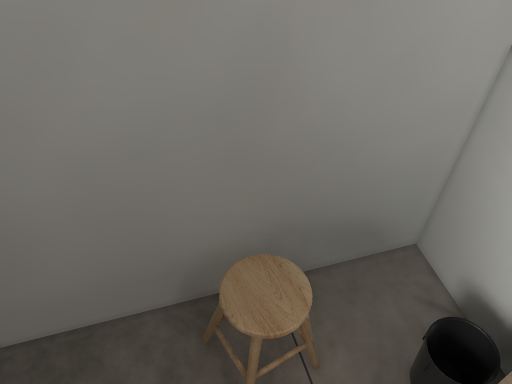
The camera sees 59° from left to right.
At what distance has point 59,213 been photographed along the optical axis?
134.1cm

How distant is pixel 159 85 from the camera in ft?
3.744

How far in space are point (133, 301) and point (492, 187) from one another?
1393 millimetres

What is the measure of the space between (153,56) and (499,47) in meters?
1.053

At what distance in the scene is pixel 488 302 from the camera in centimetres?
174.5

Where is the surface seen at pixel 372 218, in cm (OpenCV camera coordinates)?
(48.0, 10.9, 188.0)

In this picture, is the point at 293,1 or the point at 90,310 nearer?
the point at 293,1

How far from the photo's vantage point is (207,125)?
1.277 m

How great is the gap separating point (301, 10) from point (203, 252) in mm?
933

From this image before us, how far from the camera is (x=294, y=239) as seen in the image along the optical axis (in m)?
1.815

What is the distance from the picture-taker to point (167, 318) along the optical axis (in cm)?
183.7

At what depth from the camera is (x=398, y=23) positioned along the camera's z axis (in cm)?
122.9

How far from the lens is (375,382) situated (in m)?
1.693

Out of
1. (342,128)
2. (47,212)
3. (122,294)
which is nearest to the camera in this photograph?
(47,212)

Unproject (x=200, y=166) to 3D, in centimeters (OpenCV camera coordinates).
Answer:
(-16.8, -7.7, 137.9)

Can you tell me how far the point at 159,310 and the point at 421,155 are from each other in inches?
46.82

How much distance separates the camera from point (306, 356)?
1.751 meters

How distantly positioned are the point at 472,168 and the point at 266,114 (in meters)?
0.866

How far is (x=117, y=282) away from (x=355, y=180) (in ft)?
3.091

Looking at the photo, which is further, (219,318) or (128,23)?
(219,318)

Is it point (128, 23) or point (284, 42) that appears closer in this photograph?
point (128, 23)

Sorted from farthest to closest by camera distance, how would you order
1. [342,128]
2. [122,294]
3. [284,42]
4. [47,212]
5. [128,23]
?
[122,294], [342,128], [47,212], [284,42], [128,23]

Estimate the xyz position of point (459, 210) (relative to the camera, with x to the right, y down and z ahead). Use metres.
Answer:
(0.803, 0.073, 1.804)
